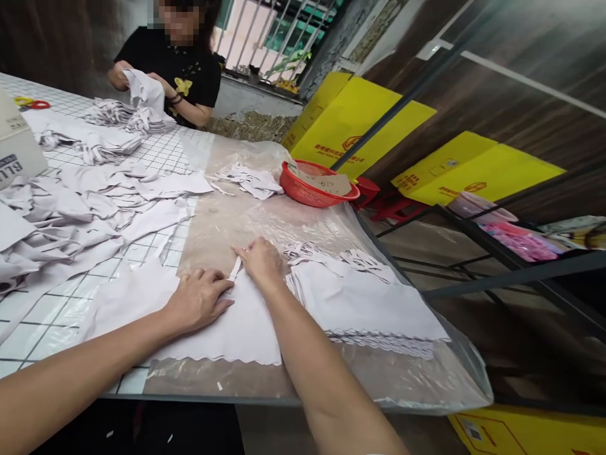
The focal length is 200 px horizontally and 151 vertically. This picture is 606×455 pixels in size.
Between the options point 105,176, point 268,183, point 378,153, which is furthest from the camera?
point 378,153

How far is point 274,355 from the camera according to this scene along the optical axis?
322mm

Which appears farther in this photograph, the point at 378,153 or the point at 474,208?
the point at 378,153

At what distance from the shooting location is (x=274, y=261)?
399mm

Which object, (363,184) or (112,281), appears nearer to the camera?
(112,281)

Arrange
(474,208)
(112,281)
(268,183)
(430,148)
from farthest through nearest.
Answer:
(430,148), (474,208), (268,183), (112,281)

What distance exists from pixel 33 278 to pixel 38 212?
14.2 centimetres

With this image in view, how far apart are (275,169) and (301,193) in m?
0.19

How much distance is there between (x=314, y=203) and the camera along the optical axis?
812mm

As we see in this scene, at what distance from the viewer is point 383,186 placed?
2.77 meters

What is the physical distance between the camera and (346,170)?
1.86 m

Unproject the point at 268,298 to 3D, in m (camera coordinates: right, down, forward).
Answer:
(-0.054, 0.157, 0.337)

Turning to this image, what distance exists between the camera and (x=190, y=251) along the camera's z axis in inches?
14.14

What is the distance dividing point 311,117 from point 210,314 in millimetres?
1765

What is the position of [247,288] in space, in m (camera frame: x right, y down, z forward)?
(-0.104, 0.158, 0.385)

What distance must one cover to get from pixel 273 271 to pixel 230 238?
5.85 inches

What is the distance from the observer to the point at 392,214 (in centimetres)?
289.0

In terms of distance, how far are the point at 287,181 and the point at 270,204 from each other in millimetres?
162

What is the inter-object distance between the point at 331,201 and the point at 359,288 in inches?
17.92

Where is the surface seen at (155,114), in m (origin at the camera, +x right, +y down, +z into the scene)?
(-0.556, -0.607, 0.650)

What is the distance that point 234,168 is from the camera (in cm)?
72.9

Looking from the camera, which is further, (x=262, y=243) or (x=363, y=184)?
(x=363, y=184)

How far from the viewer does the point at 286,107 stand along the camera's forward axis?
1.69 m
